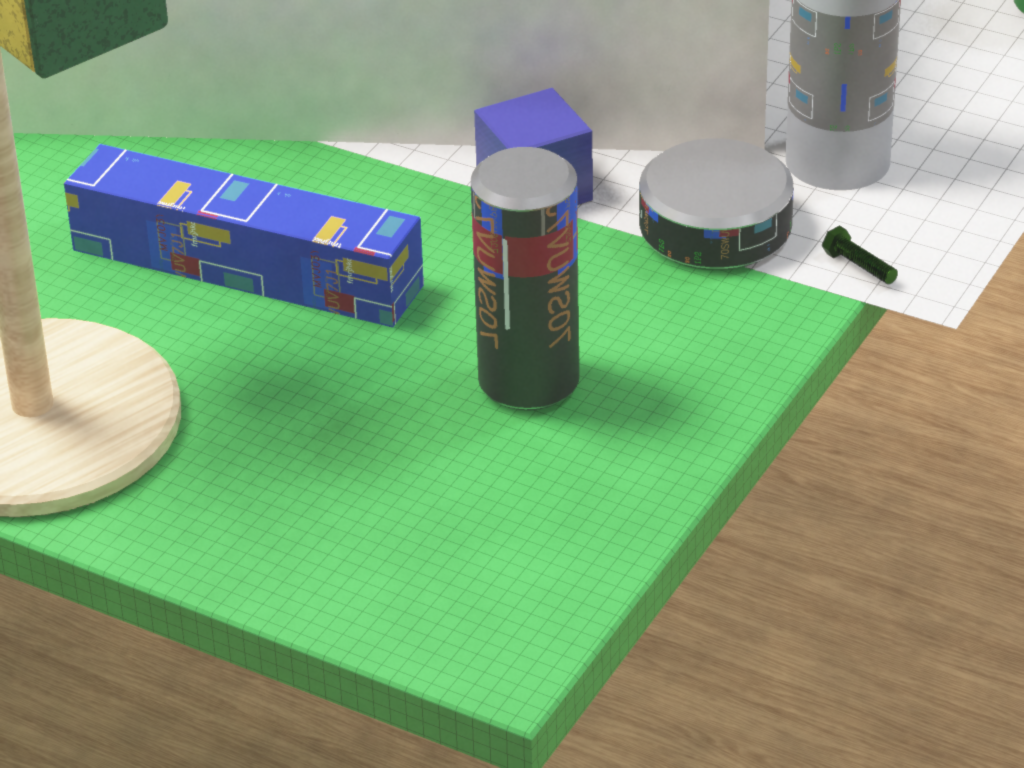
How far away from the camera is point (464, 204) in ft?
5.671

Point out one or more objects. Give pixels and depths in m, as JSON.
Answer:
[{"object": "bolt", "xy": [857, 254], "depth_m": 1.664}]

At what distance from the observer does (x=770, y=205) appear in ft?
5.448

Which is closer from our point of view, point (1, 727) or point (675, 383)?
point (675, 383)

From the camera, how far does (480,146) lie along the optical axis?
172.4 cm

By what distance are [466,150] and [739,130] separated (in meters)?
0.158

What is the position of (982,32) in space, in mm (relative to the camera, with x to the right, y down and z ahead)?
(286, -213, 1856)

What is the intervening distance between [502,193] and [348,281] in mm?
158

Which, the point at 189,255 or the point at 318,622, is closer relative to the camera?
the point at 318,622

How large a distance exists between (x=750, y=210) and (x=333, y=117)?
0.871 ft

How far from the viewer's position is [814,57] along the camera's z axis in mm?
1682

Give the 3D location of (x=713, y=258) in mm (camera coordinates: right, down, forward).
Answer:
(110, -68, 1664)

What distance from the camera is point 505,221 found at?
150.5 centimetres

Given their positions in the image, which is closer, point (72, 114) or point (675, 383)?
point (675, 383)

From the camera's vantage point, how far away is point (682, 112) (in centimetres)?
174.7

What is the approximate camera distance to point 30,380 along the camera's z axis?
1.552 m

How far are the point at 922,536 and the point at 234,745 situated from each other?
0.684 meters

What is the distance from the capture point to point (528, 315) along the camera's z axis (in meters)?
1.539
